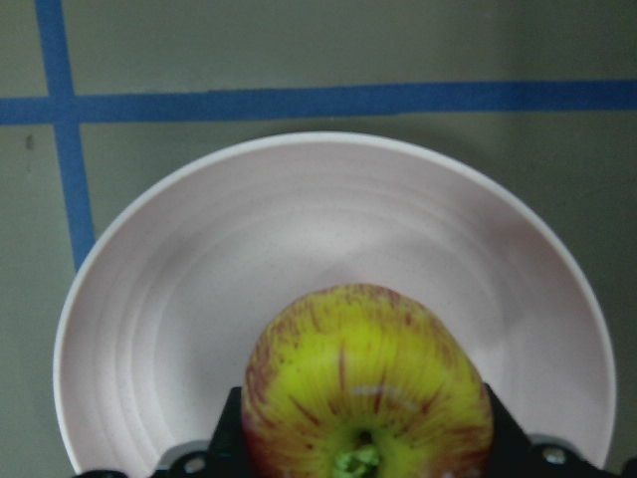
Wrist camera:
### Identify the one closer to the camera: the apple seen at (367, 377) or pixel (298, 88).
Looks like the apple seen at (367, 377).

### From where this photo was taken, how far away is pixel (577, 104)? Roughly is fine.
It's about 6 inches away.

### Not the pixel distance, the real one: how far is pixel (298, 88) from the apple seen at (367, 377)? Roughly is fine.
About 4 inches.

